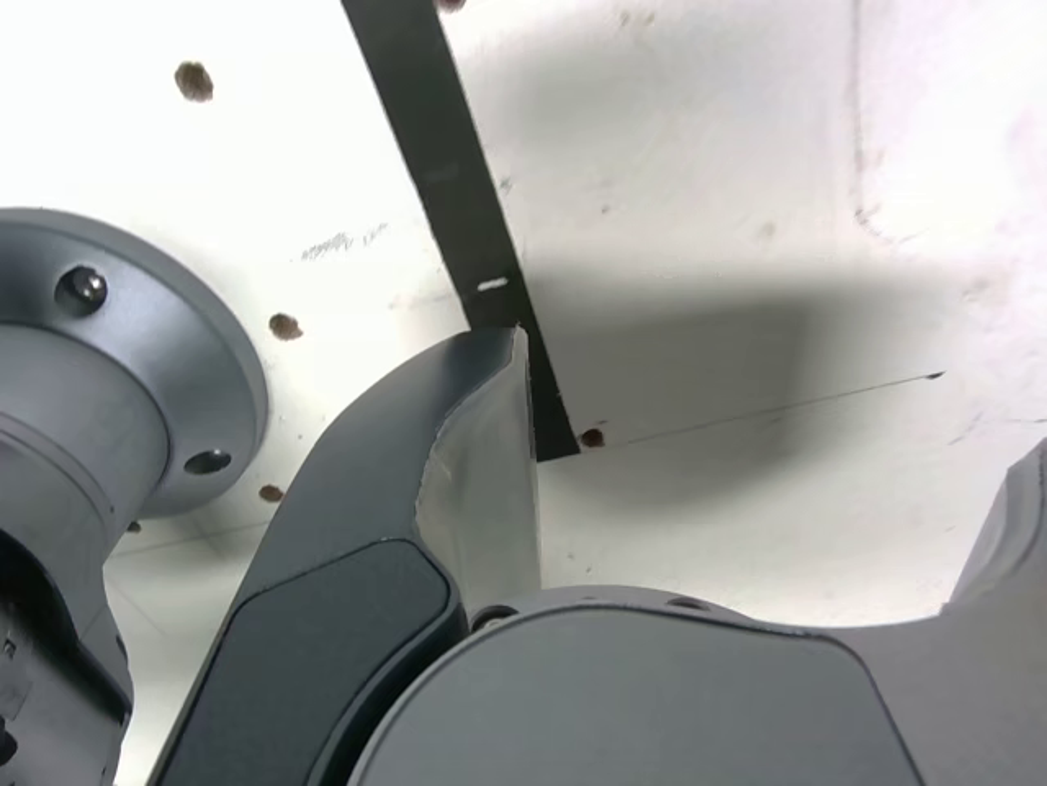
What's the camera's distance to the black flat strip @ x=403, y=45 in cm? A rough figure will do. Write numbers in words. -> fifteen centimetres
